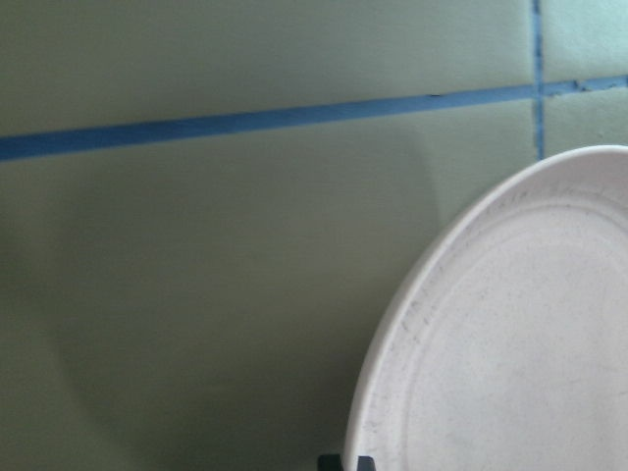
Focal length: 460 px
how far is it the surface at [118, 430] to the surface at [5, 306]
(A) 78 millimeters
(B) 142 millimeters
A
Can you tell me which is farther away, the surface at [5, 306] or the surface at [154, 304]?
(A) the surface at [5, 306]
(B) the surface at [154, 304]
B
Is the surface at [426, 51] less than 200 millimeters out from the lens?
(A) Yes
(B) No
B
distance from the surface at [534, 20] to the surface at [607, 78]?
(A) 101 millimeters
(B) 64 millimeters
A
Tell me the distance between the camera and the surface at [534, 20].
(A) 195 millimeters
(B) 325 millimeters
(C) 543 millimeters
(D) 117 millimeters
B
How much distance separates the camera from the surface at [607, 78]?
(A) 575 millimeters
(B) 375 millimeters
B
